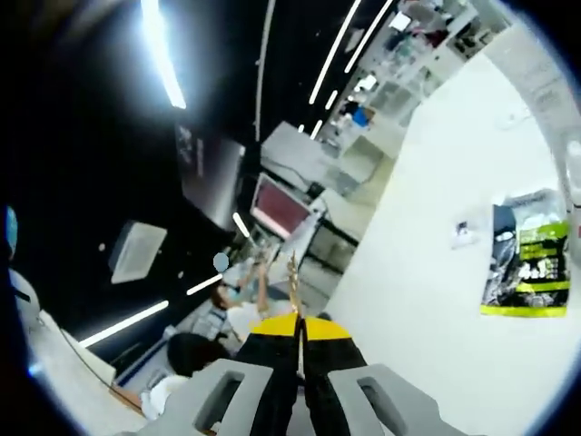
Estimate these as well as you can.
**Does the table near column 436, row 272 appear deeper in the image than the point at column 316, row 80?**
No

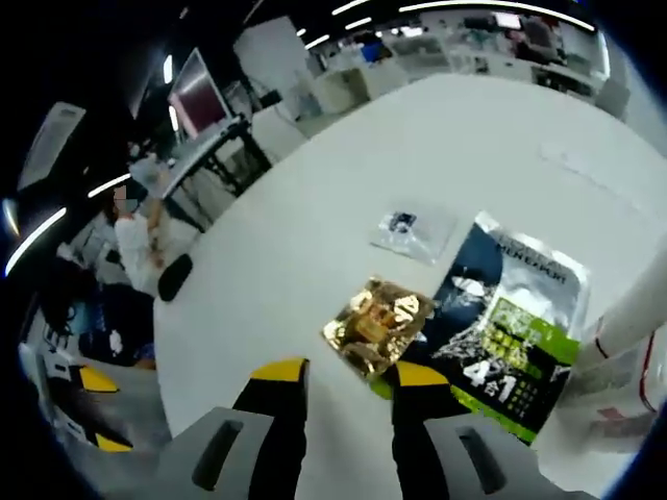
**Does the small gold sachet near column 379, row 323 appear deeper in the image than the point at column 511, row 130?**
No

